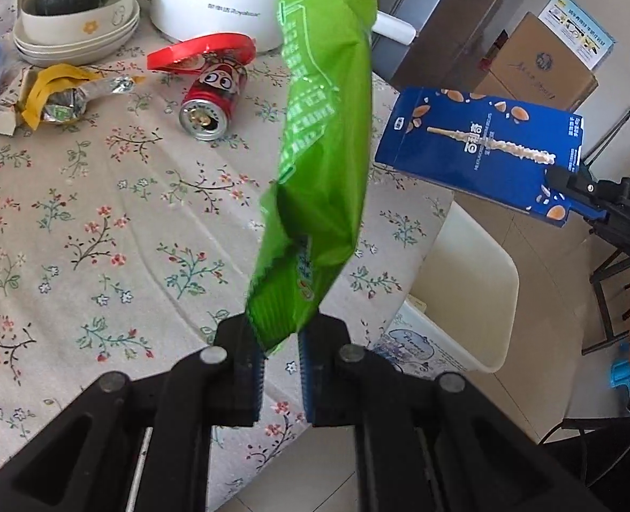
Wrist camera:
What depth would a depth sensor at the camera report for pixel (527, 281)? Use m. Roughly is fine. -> 0.96m.
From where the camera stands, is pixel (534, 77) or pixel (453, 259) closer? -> Pixel (453, 259).
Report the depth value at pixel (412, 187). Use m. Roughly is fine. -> 0.38m.
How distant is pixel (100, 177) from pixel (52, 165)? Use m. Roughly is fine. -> 0.05m.
